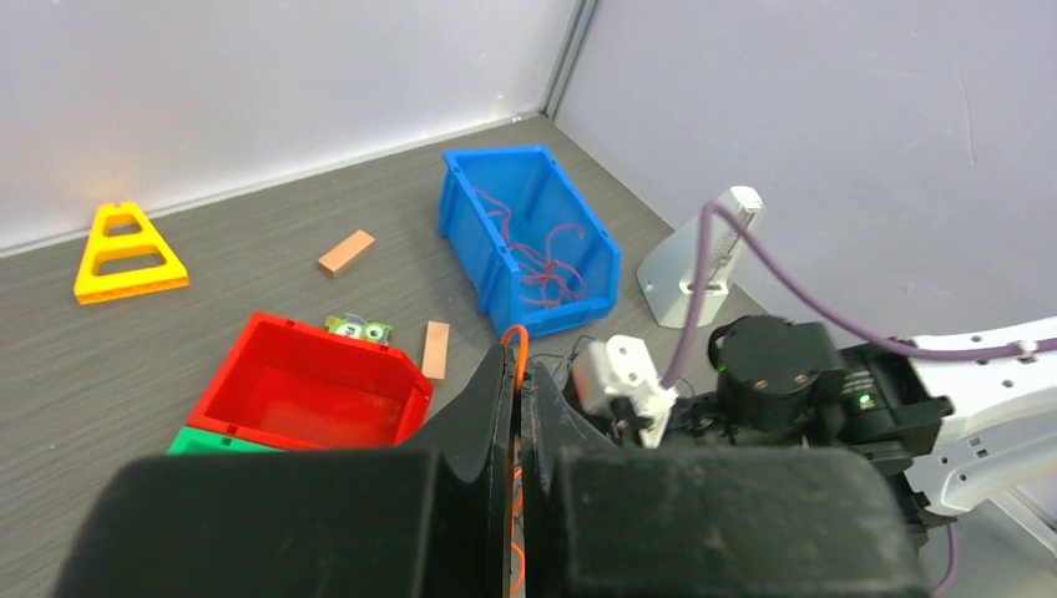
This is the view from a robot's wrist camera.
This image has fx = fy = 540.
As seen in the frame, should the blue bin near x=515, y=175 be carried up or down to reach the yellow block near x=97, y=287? down
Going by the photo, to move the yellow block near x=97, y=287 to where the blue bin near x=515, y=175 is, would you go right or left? right
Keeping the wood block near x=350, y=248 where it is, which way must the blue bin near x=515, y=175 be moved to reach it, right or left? left
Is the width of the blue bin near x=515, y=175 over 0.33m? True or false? false
